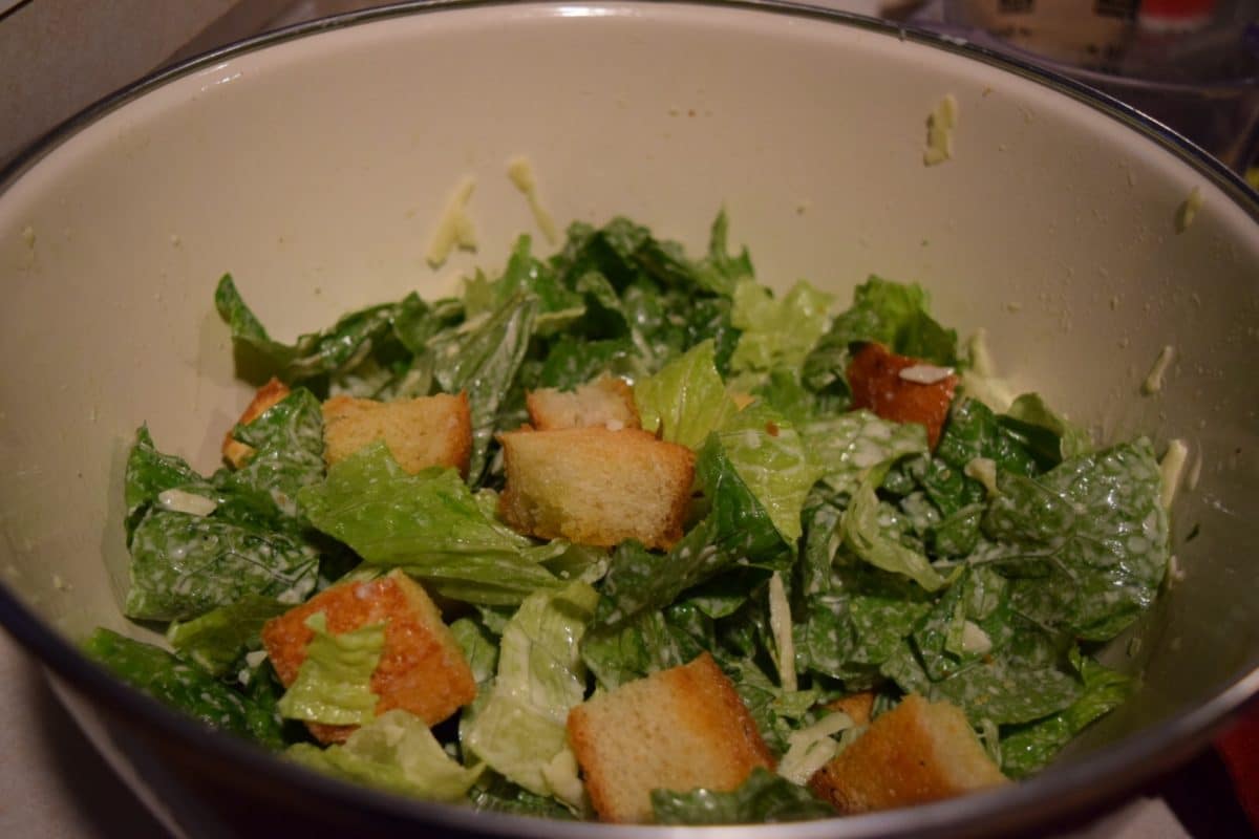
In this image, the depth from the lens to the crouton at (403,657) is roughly two hundred five millimetres.
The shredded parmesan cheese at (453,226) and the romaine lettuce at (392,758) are one hundred sixteen millimetres apart.
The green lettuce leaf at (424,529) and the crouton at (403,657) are twenty-five millimetres apart.
